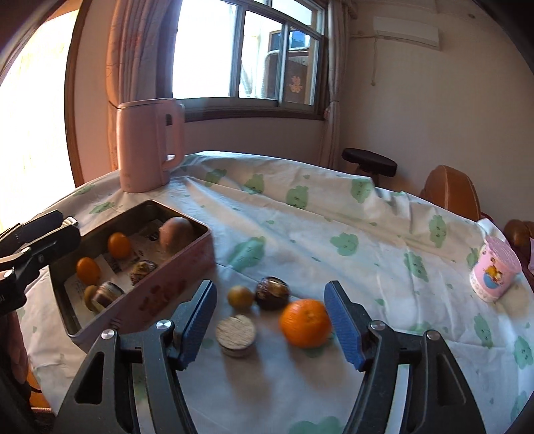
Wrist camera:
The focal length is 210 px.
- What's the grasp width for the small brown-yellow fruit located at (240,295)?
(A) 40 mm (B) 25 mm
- (B) 25 mm
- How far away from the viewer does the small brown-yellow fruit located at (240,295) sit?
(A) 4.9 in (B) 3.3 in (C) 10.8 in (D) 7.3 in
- (D) 7.3 in
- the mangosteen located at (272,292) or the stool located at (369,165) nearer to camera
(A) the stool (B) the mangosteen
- (B) the mangosteen
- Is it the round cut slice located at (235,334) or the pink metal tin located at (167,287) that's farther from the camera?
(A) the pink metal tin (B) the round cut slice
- (A) the pink metal tin
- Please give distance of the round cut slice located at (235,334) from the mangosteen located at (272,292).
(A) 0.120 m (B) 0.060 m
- (B) 0.060 m
